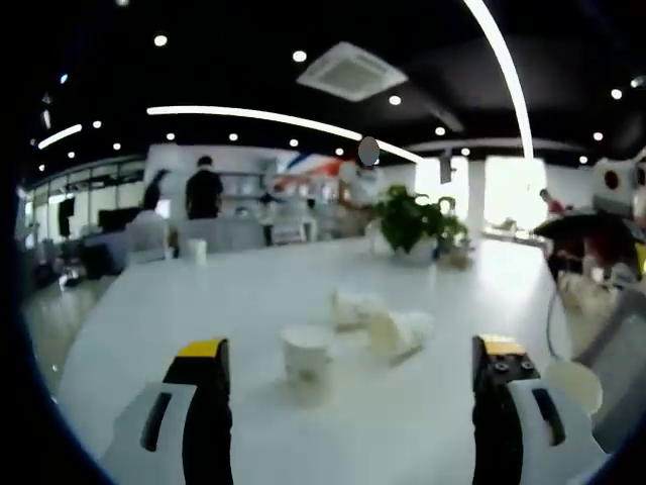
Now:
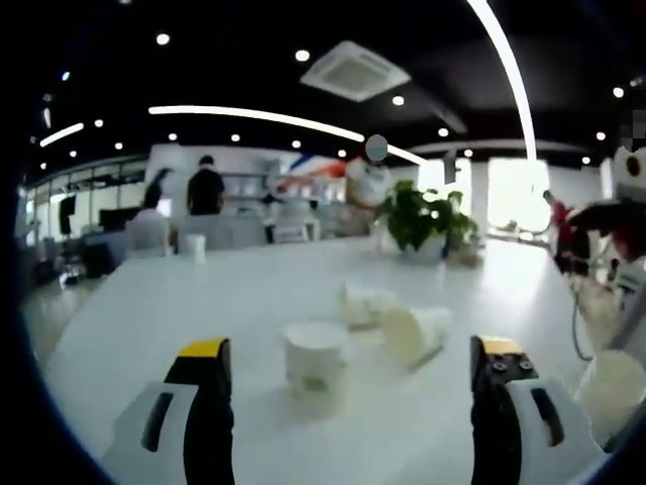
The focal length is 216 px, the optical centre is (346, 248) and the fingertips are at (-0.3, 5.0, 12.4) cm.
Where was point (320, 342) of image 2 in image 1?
[314, 342]
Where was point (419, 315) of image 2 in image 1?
[399, 320]
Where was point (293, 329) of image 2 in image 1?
[289, 331]
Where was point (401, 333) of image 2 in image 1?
[382, 336]
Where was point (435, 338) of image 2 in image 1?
[412, 340]
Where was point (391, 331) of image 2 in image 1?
[374, 334]
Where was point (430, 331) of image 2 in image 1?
[407, 334]
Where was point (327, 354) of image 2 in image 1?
[320, 353]
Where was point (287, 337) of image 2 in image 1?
[285, 339]
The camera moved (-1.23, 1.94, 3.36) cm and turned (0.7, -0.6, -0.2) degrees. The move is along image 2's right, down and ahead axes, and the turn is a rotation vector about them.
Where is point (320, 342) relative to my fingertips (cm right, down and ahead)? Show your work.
In image 1: (314, 342)
Lens distortion: small
With the camera's turn undone = (314, 342) rotated by (-0.7, 0.6, 0.2) degrees = (316, 345)
Shift in x = 316 - 320 = -4 px, too small to triangulate
Depth by eye: about 15.6 cm
Right of the camera: about -2.0 cm
Down from the camera: about 7.3 cm
Offset = (right, down, depth) - fingertips = (-2.0, 7.3, 15.6) - (-0.3, 5.0, 12.4) = (-1.7, 2.3, 3.2) cm
Would the fingertips close on that exact spot? no
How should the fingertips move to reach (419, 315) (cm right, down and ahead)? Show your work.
In image 1: (399, 320)
Lens distortion: too large to triangulate
Depth by eye: about 22.7 cm
Right of the camera: about 8.3 cm
Down from the camera: about 7.6 cm
Offset = (right, down, depth) - fingertips = (8.3, 7.6, 22.7) - (-0.3, 5.0, 12.4) = (8.6, 2.6, 10.3) cm
Would the fingertips close on that exact spot? no
